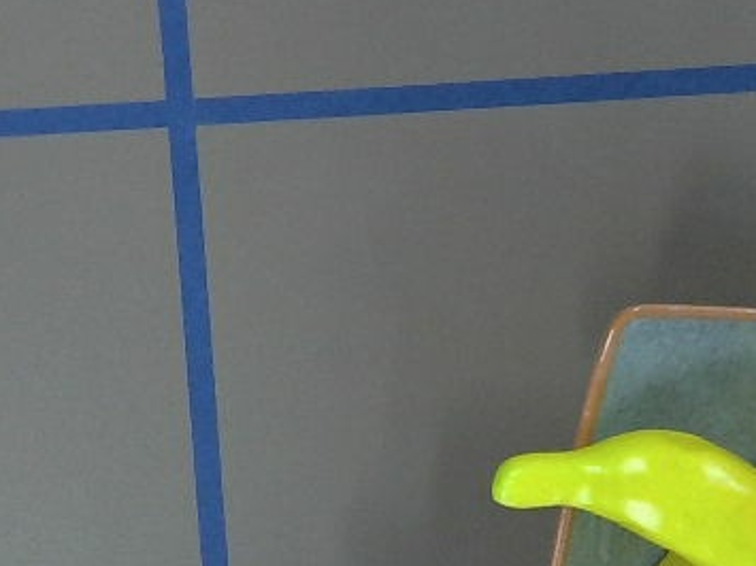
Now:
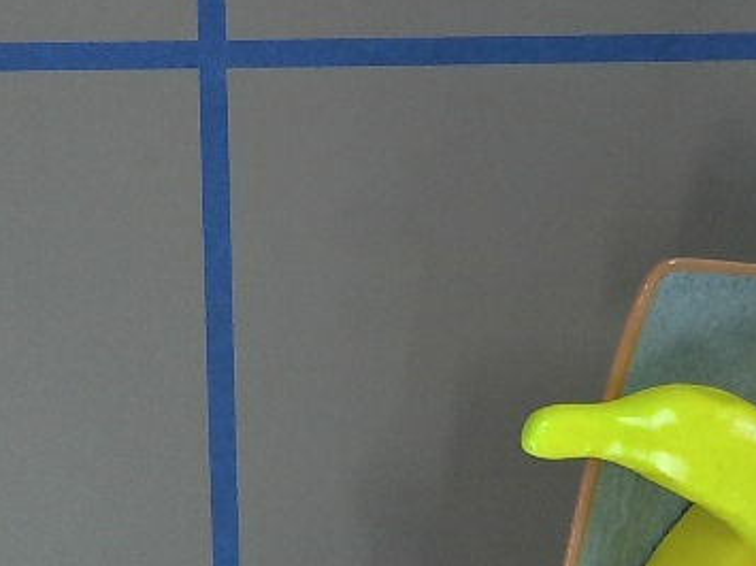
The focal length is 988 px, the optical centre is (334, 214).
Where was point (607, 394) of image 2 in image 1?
[578, 441]
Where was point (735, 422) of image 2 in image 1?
[704, 469]
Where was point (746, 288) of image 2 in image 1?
[714, 331]
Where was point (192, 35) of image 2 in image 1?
[159, 95]
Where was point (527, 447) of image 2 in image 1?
[497, 497]
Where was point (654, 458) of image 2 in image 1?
[624, 507]
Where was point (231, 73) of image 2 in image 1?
[199, 130]
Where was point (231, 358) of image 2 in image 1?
[214, 409]
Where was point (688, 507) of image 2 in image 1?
[666, 551]
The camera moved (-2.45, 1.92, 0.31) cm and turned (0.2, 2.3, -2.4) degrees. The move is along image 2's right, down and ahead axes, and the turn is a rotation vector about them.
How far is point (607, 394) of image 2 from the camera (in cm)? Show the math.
Same point in image 1: (578, 441)
Lens distortion: small
With the camera's turn undone = (578, 441) rotated by (-0.2, -2.3, 2.4) degrees = (527, 452)
Shift in x = 527 - 607 = -80 px
Pixels from centre = 527 - 334 = 193 px
Depth = (focal length * move right - pixels from centre * move ahead) / shift = (988 * (-2.45) - 193 * 0.31) / (-80) = (-2420.6 - 59.83) / (-80) = -2480.43 / (-80) = 31.0 cm
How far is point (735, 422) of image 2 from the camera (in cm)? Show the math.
Same point in image 1: (704, 469)
Lens distortion: small
With the camera's turn undone = (704, 469) rotated by (-0.2, -2.3, 2.4) degrees = (649, 483)
Shift in x = 649 - 735 = -86 px
Pixels from centre = 649 - 334 = 315 px
Depth = (focal length * move right - pixels from centre * move ahead) / shift = (988 * (-2.45) - 315 * 0.31) / (-86) = (-2420.6 - 97.65) / (-86) = -2518.25 / (-86) = 29.3 cm
